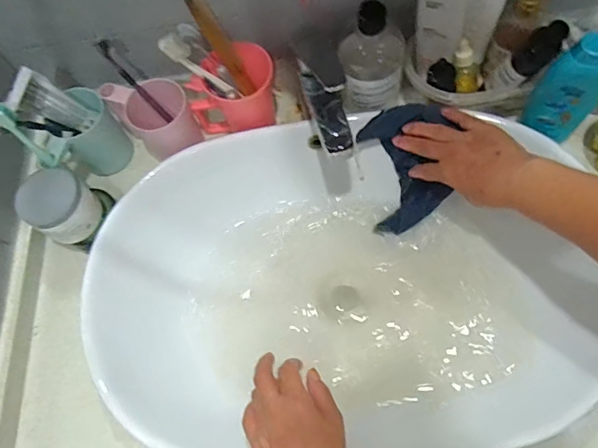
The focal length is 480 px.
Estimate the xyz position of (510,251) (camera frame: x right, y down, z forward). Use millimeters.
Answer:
(258, 34, 589)

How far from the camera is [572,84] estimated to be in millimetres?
512

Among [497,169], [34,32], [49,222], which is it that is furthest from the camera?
[34,32]

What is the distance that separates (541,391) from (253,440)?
0.289 metres

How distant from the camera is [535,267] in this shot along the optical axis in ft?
1.869

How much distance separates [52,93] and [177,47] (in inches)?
6.82

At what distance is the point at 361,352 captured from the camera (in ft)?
1.890

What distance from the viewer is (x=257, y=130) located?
2.062ft

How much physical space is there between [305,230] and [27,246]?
1.144 ft

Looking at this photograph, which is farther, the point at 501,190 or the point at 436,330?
the point at 436,330

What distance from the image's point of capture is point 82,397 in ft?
1.880

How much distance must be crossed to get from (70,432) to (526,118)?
65.2cm

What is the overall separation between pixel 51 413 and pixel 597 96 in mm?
707

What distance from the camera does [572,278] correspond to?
54.6 cm

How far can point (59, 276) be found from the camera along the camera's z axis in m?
0.626

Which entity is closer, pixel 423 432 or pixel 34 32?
pixel 423 432

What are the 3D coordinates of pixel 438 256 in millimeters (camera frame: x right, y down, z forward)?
(177, 41, 613)

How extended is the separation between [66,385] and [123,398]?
12.7 centimetres

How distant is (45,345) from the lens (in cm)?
59.2

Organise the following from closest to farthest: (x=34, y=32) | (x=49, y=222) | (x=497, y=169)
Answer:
(x=497, y=169)
(x=49, y=222)
(x=34, y=32)

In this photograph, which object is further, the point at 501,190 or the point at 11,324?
the point at 11,324

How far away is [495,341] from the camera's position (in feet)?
1.768

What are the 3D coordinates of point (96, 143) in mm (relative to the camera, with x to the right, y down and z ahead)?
(-260, -104, 622)
